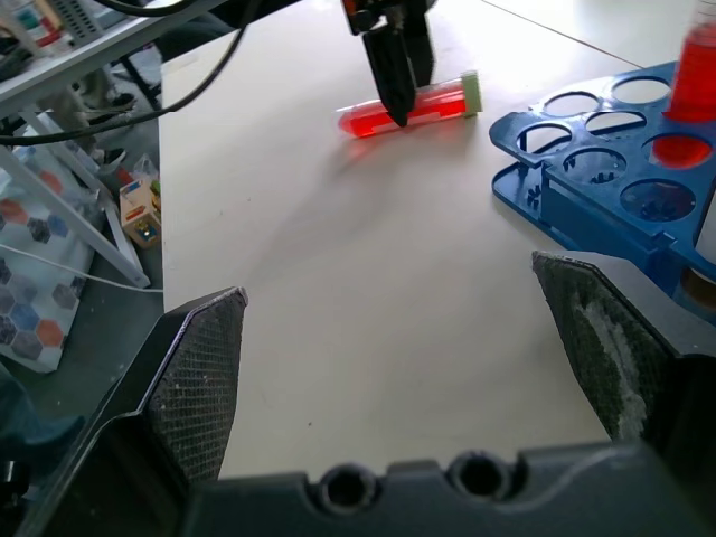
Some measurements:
Report the depth value at the surface at x=498, y=263. [meters] Reply in plain English. -> The surface at x=498, y=263 has a depth from the camera of 0.252 meters.
ok so the surface at x=562, y=253 and the surface at x=619, y=415, which one is further away from the camera in this shot
Reply in plain English. -> Measured from the camera, the farther of the surface at x=562, y=253 and the surface at x=619, y=415 is the surface at x=562, y=253.
I'm trying to tell which is farther from the camera, the surface at x=195, y=153 or the surface at x=611, y=341. Reply in plain English. -> Of the surface at x=195, y=153 and the surface at x=611, y=341, the one sitting further away is the surface at x=195, y=153.
The surface at x=53, y=79 is how far from the camera (meters)? Reply in plain English. -> The camera is separated from the surface at x=53, y=79 by 0.993 meters.
What depth does the camera see the surface at x=186, y=410 at (meters)? Reply in plain English. -> The surface at x=186, y=410 is at a depth of 0.069 meters.
What's the as-the-crow-flies distance from the surface at x=611, y=341 to the surface at x=562, y=253 (meters)? Reply in plain English. -> Going straight from the surface at x=611, y=341 to the surface at x=562, y=253 covers 0.025 meters.
